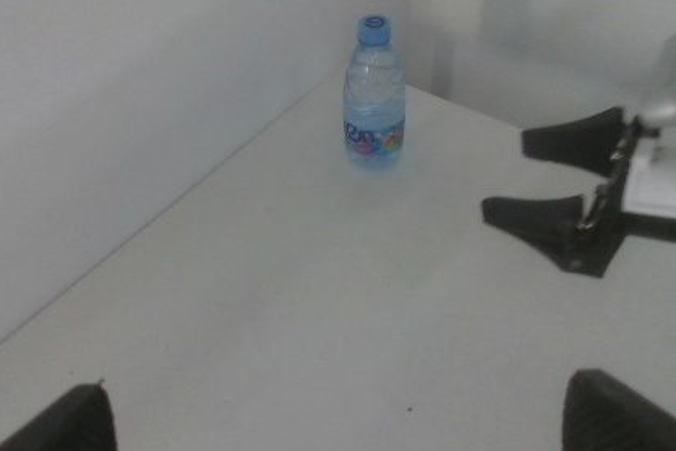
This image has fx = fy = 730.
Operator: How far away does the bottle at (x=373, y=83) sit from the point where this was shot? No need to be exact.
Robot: Approximately 72 centimetres.
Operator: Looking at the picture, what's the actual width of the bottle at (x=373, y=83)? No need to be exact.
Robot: Approximately 6 centimetres.
